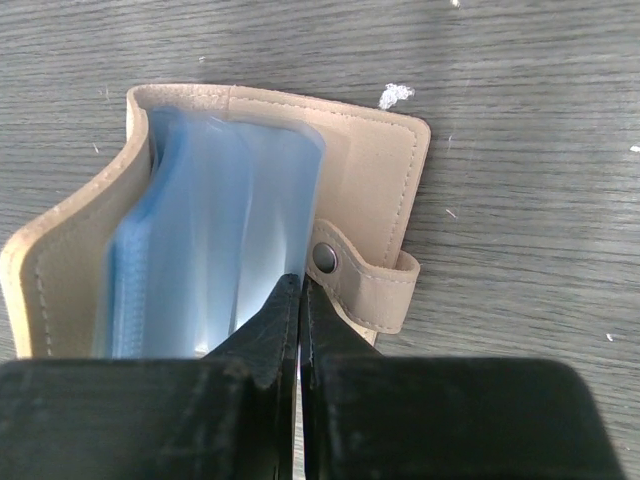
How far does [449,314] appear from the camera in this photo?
14.0 centimetres

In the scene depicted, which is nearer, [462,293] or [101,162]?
[462,293]

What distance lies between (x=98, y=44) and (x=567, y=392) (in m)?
0.17

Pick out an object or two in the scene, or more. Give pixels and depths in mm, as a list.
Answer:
- card holder (373, 161): 125 mm

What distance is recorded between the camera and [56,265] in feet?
0.28

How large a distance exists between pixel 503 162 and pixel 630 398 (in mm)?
81

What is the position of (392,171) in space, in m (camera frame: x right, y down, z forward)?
(0.021, -0.020, 0.125)

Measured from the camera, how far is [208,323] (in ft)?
0.43

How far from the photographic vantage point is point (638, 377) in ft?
0.41

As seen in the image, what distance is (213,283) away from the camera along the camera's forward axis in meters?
0.13

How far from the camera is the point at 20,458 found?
0.03m

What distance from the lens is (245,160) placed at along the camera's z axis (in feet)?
0.41

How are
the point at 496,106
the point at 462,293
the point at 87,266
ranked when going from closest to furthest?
the point at 87,266 → the point at 496,106 → the point at 462,293

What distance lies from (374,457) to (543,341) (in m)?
0.12

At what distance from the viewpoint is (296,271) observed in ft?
0.42

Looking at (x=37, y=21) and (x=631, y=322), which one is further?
(x=37, y=21)

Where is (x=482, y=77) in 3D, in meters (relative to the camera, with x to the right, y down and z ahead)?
(0.042, -0.042, 0.113)

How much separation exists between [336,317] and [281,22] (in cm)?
8.6
